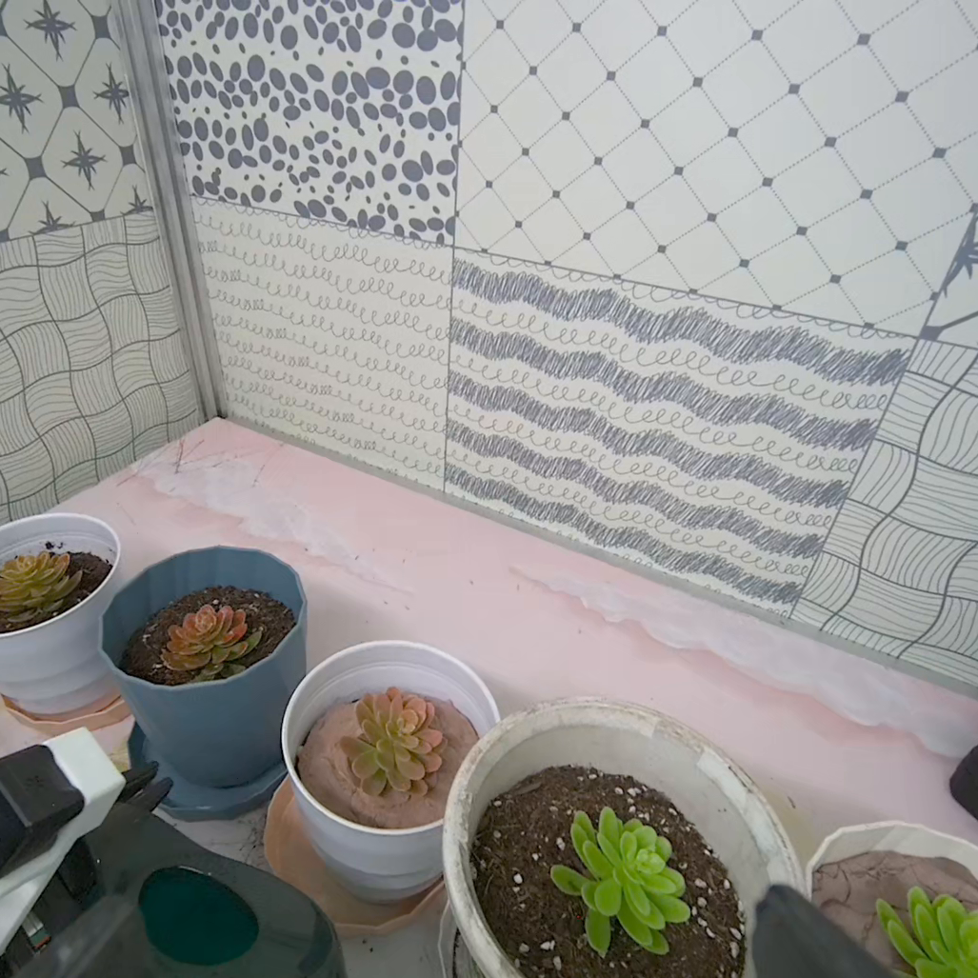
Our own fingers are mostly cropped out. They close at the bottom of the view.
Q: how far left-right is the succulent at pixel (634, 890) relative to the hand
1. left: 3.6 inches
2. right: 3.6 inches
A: 2. right: 3.6 inches
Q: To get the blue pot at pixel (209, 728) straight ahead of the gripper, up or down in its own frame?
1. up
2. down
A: 2. down
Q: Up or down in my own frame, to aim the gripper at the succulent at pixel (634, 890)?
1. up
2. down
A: 2. down
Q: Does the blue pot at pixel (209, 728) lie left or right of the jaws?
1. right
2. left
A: 2. left
